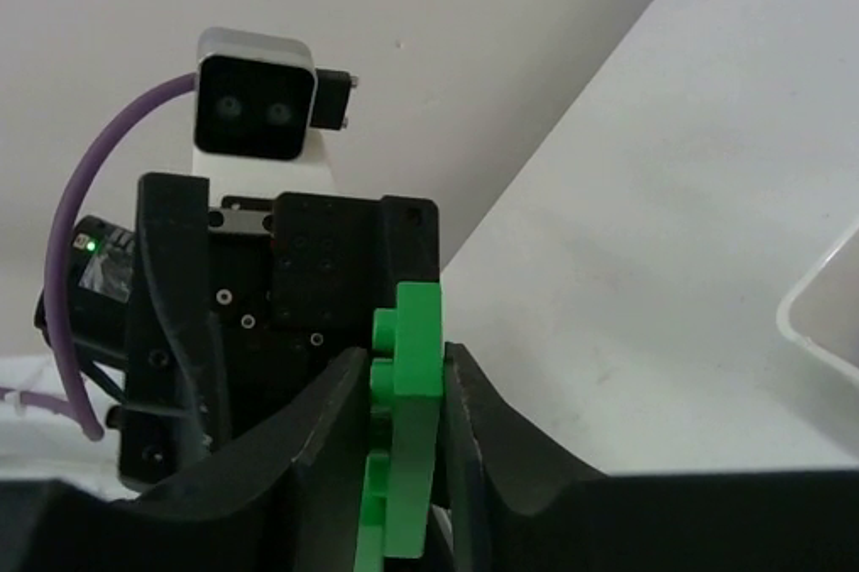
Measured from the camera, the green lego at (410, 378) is 0.133 metres away.
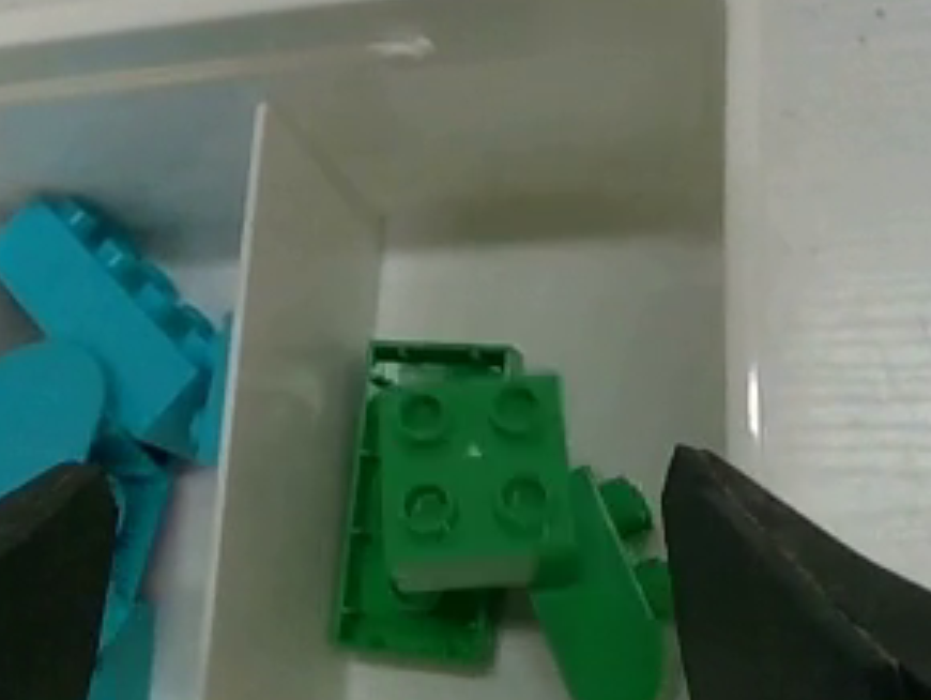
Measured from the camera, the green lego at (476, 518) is 0.222 metres away.
